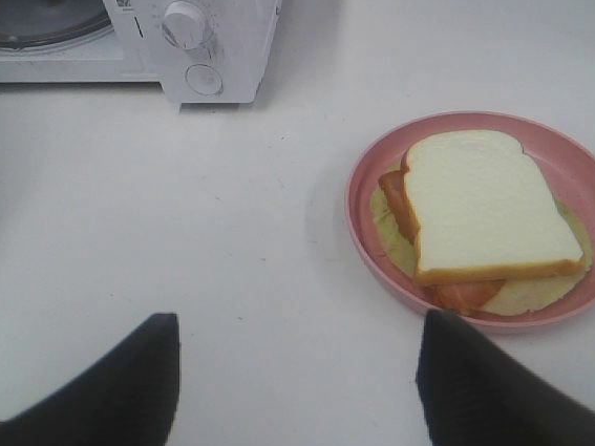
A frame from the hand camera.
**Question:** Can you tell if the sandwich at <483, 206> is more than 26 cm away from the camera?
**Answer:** yes

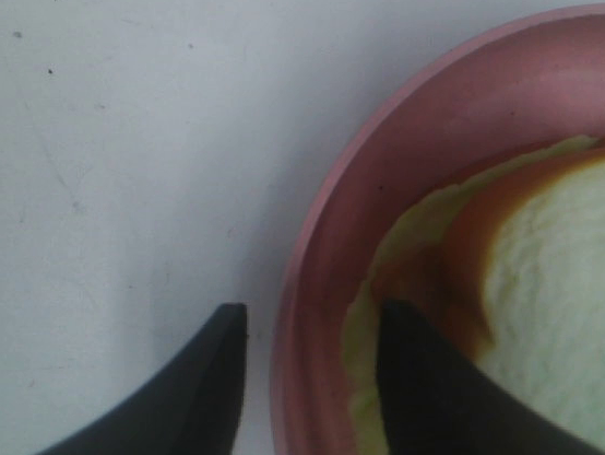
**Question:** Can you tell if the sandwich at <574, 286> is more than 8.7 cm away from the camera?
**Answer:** yes

